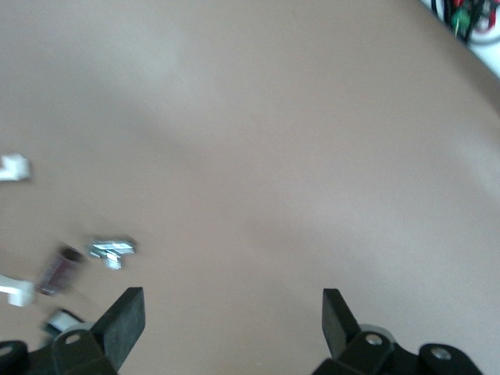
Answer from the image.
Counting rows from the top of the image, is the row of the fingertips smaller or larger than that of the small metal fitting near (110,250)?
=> Larger
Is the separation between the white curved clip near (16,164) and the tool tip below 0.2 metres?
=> No
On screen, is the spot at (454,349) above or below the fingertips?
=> Below
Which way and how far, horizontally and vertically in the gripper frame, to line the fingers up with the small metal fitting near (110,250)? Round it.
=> 18 centimetres to the left / 4 centimetres down
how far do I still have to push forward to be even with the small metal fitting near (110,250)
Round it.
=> 23 centimetres
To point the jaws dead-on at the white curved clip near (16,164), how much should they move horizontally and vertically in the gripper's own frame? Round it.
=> 30 centimetres to the left / 8 centimetres up
